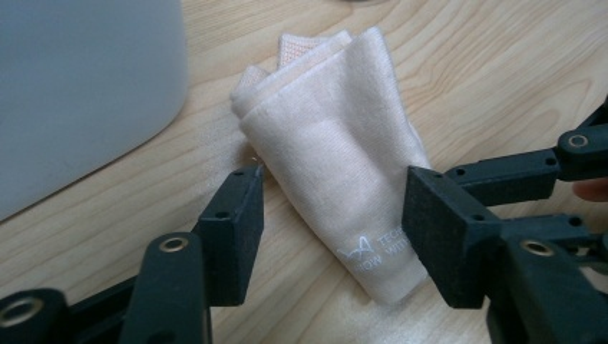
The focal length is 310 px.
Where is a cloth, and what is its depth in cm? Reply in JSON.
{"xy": [327, 129], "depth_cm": 9.1}
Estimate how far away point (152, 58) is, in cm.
9.1
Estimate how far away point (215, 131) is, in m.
0.131
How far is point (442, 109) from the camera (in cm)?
16.3
